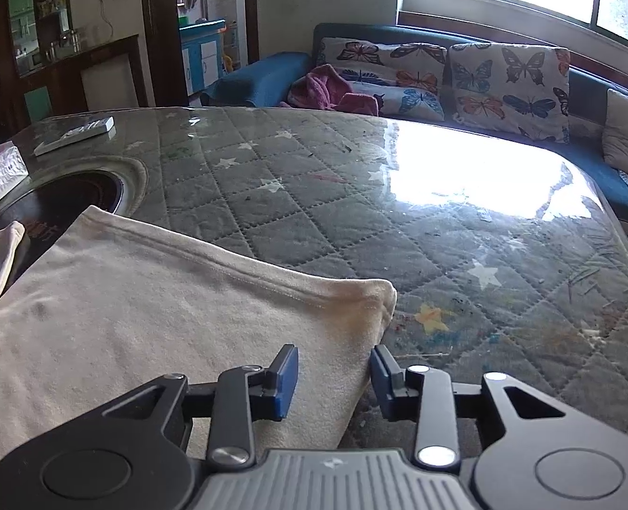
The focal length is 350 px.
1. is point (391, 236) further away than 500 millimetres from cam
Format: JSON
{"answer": false}
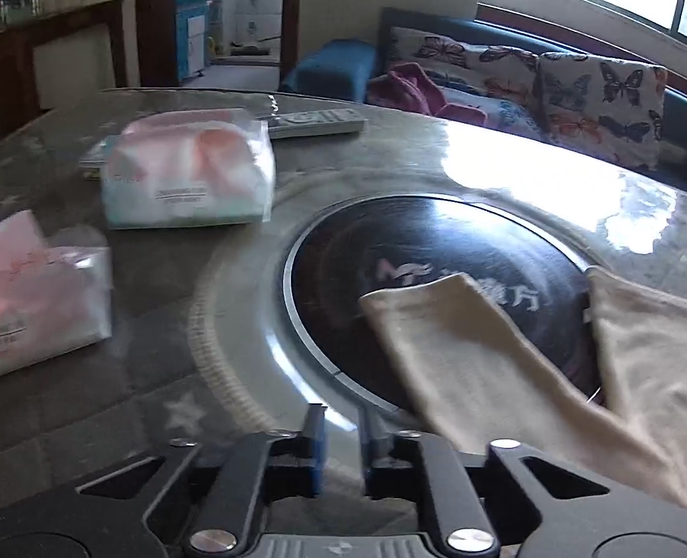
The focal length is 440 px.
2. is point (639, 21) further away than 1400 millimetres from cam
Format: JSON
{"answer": true}
